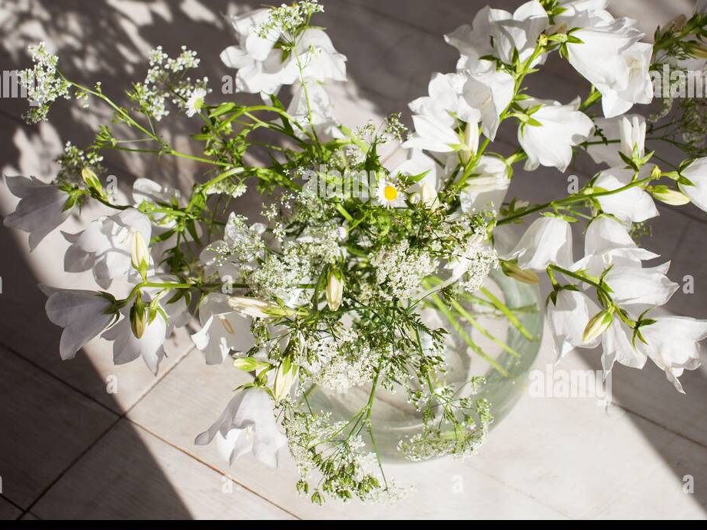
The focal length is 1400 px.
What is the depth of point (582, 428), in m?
0.974
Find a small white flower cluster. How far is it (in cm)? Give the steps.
Pixel: (43, 82)
Edge pixels: (42, 43), (43, 120)
Size in pixels = sqrt((43 - 42)^2 + (120 - 43)^2) = 77 px
Physical size: about 4.0 cm
Distance = focal length * physical size / size in pixels = 1400 * 4.0 / 77 = 72.7 cm
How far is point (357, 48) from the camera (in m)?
1.242
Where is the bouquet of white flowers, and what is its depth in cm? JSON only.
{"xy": [407, 216], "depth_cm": 68.3}
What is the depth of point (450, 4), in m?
1.278
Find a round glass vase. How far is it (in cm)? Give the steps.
Pixel: (459, 368)
Edge pixels: (340, 419), (539, 318)
Size in pixels = sqrt((539 - 340)^2 + (419 - 318)^2) = 223 px
Physical size: about 13.9 cm
Distance = focal length * physical size / size in pixels = 1400 * 13.9 / 223 = 87.3 cm
